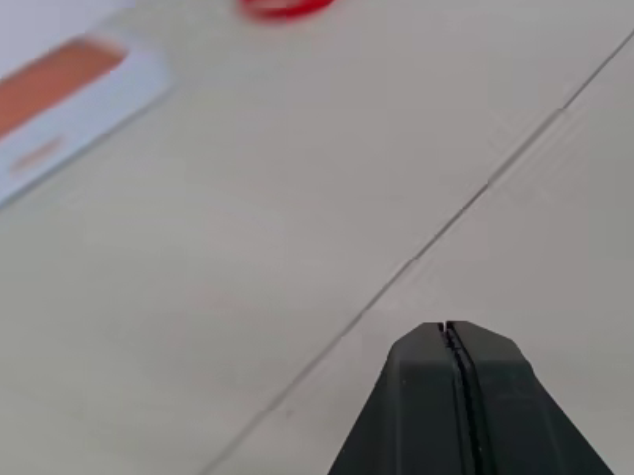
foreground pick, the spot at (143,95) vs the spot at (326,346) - the spot at (326,346)
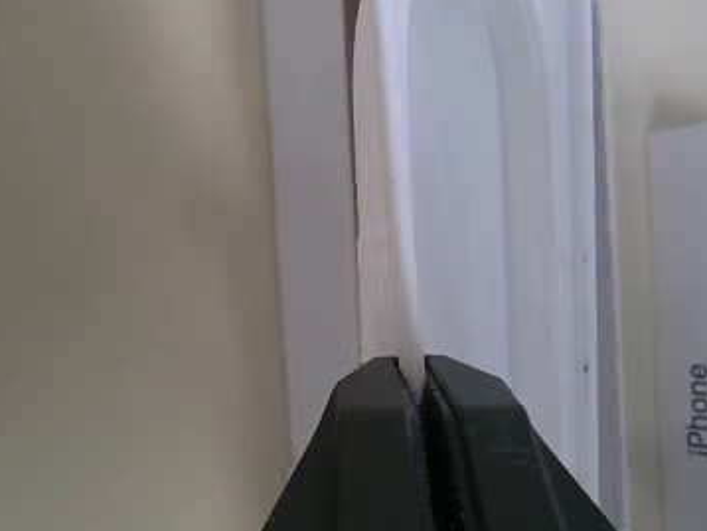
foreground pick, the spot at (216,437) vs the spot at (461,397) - the spot at (461,397)
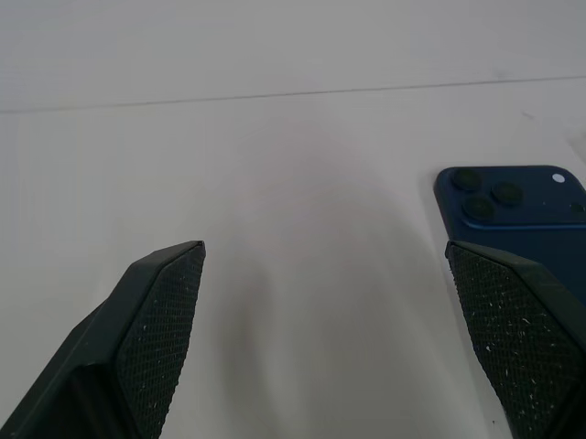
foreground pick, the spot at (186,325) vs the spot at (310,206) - the spot at (186,325)
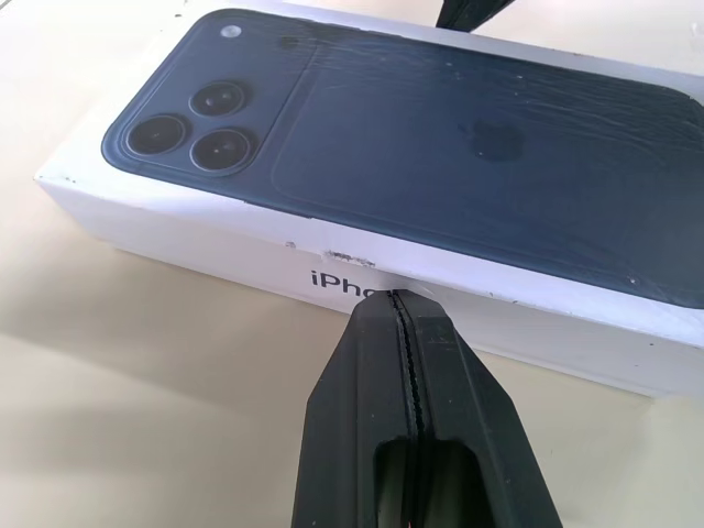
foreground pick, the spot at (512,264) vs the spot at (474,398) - the spot at (474,398)
